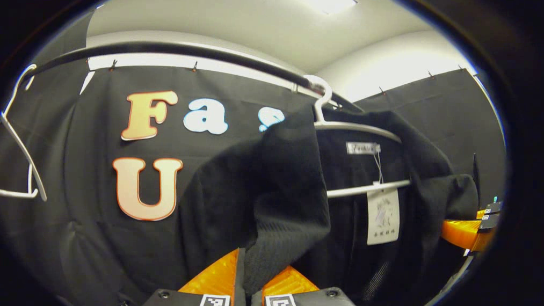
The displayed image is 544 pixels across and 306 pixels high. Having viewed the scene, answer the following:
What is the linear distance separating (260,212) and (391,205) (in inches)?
7.13

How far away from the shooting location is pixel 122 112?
1.862ft

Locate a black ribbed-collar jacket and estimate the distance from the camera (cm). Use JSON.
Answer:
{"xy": [281, 211], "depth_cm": 15.6}

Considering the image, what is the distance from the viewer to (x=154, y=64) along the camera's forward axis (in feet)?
2.618

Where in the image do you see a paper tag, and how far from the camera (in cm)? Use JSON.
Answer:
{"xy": [383, 215], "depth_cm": 18.4}

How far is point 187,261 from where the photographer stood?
0.161m

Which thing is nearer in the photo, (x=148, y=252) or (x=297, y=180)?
(x=297, y=180)

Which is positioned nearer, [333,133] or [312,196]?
[312,196]

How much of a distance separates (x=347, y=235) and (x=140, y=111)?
3.000 feet

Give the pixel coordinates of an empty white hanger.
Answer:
[25, 150]

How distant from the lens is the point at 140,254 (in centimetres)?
44.7

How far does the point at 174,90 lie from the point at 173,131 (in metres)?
0.290

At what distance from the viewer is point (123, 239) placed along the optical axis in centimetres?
43.0

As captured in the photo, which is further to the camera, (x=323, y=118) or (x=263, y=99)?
(x=263, y=99)

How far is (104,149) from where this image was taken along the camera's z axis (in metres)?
0.487

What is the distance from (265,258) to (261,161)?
118mm

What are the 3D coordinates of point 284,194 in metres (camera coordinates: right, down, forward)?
(0.013, 0.046, 0.165)

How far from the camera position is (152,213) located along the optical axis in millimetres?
532

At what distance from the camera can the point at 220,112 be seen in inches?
33.22

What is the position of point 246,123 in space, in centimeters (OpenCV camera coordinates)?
(-13.1, -17.9, 89.7)
